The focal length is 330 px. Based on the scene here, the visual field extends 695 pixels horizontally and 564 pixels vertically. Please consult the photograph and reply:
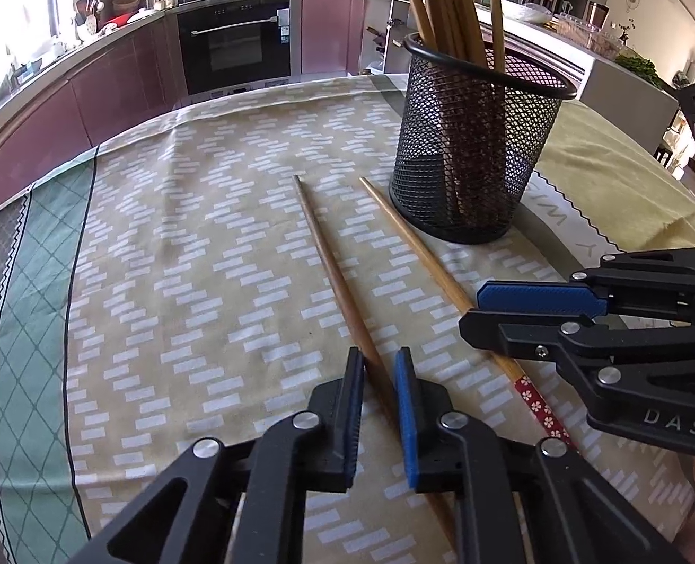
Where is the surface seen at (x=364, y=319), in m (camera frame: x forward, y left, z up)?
(0.142, -0.008, -0.016)

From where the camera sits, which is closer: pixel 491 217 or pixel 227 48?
pixel 491 217

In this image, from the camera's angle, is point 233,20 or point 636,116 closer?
point 636,116

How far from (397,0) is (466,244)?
167.9 cm

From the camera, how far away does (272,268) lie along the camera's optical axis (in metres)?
0.158

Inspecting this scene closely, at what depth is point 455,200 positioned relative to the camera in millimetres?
156

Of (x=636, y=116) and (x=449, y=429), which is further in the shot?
(x=636, y=116)

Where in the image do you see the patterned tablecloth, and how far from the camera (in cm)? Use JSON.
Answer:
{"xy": [190, 251], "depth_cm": 16.3}

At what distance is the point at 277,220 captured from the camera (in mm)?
178

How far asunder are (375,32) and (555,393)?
2014 millimetres

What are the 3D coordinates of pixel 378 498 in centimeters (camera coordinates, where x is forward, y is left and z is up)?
(9.8, -0.9, -7.8)

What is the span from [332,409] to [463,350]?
0.072 m

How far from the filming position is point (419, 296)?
0.150 m

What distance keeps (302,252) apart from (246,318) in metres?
0.045

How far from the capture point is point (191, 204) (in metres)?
0.186

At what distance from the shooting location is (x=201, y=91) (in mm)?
1832

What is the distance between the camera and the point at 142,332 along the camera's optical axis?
133 millimetres

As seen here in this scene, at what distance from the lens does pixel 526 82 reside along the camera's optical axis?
9.4 cm
